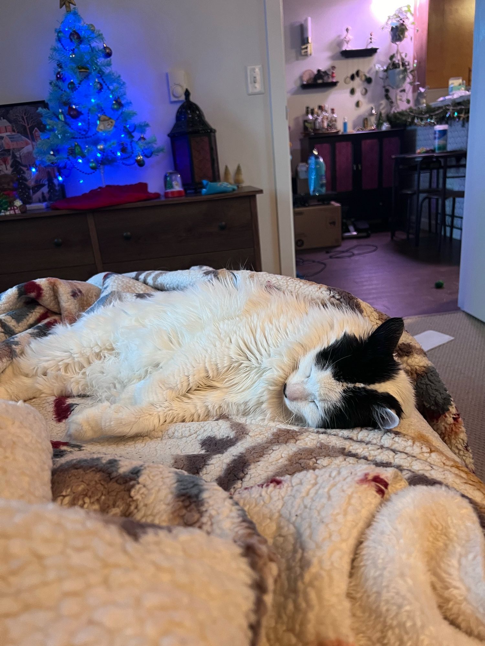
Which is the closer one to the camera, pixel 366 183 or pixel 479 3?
pixel 479 3

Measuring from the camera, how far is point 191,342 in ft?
3.70

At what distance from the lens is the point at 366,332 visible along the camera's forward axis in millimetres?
1088

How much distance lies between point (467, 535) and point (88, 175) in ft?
9.81

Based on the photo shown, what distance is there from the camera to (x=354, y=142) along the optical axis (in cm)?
564

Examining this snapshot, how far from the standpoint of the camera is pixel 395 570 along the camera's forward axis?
0.44 metres

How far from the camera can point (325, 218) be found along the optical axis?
16.1 ft

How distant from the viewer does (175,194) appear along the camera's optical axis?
260 cm

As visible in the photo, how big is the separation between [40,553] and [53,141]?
264 centimetres

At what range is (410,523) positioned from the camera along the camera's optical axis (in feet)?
1.66

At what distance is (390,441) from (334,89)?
6093mm

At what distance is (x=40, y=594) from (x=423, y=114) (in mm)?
5706

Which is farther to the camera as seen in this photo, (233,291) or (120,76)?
(120,76)

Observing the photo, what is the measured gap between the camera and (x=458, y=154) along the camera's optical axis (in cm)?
429

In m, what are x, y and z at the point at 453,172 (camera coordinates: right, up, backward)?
(2.45, 1.75, -4.82)

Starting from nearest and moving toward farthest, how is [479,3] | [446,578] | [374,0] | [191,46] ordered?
[446,578], [479,3], [191,46], [374,0]

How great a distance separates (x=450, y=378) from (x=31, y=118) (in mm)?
2936

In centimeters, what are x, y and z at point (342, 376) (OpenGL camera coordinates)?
(23, -12, -95)

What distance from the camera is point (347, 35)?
5.52 meters

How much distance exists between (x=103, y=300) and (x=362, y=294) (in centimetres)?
243

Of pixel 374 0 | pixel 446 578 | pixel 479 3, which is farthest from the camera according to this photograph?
pixel 374 0

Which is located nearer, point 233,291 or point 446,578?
point 446,578

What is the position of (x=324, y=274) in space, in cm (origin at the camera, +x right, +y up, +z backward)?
(79, 47, -398)
